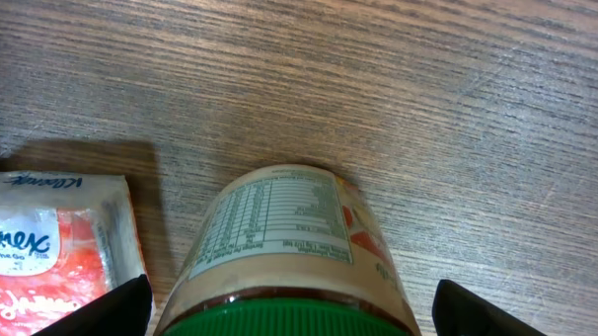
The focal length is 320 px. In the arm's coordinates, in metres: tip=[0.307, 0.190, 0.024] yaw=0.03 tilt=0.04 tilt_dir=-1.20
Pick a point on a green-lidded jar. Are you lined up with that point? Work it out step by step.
Green-lidded jar: pixel (287, 290)
Spot straight below the gripper: (290, 224)
Offset right in the picture ≈ 0.000 m
Offset up in the picture ≈ 0.027 m (as if seen from straight overhead; perspective puts the point's pixel below the landing spot)
Picture right, in the arm's axes = (cos(yaw), sin(yaw)) = (cos(0.03), sin(0.03)) = (1.000, 0.030)
Picture up, in the arm's axes = (-sin(yaw), cos(yaw)) = (-0.030, 1.000)
Move = offset right × picture right + offset up × picture up = 0.000 × (1.000, 0.030) + 0.027 × (-0.030, 1.000) = (-0.001, 0.027) m
New position = tip + move = (0.307, 0.190) + (-0.001, 0.027) = (0.306, 0.217) m
Length of the move = √((-0.001)² + 0.027²) = 0.027 m
Lined up (within 0.02 m)? 0.027 ≥ 0.02, so no
